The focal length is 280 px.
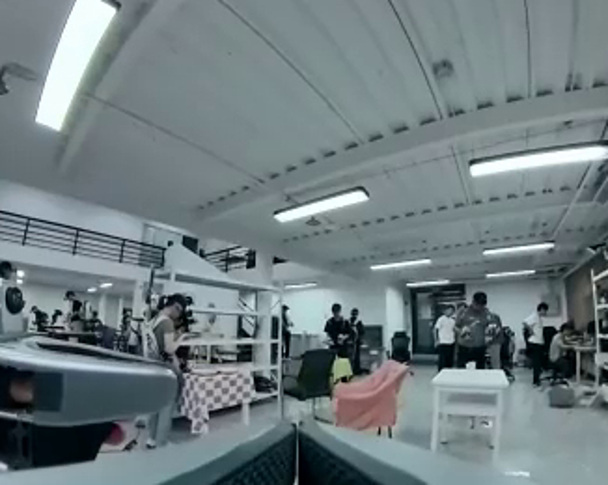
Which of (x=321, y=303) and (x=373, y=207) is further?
(x=321, y=303)

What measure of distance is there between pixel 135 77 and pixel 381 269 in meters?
4.973

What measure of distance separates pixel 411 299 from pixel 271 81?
526.1 centimetres

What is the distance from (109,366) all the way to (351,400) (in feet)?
8.530

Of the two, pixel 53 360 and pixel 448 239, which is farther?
pixel 448 239

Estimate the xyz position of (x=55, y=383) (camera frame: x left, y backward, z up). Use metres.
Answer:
(0.111, -0.090, -0.058)

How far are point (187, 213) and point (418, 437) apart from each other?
4153mm

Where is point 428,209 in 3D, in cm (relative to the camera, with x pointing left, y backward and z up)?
(-178.3, -392.1, 50.3)

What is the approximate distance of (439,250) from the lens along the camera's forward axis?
17.852 feet

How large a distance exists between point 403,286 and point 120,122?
5.623 meters

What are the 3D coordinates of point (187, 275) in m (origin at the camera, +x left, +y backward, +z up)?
(1.418, -3.263, -0.373)

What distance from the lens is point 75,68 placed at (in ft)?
3.904

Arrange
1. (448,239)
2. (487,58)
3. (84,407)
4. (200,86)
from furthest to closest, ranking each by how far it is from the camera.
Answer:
1. (448,239)
2. (200,86)
3. (487,58)
4. (84,407)

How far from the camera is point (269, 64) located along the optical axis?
5.886 ft

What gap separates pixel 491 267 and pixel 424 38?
16.641ft

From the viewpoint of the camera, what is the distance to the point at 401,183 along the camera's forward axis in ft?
10.800

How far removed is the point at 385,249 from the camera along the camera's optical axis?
223.15 inches

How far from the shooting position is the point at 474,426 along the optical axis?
261.0 centimetres

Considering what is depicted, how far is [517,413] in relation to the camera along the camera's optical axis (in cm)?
286.6

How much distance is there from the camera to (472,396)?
2.086 meters

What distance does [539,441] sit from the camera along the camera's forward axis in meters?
1.962

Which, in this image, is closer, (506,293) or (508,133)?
(508,133)

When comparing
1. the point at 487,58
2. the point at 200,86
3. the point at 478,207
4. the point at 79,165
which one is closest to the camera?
the point at 487,58
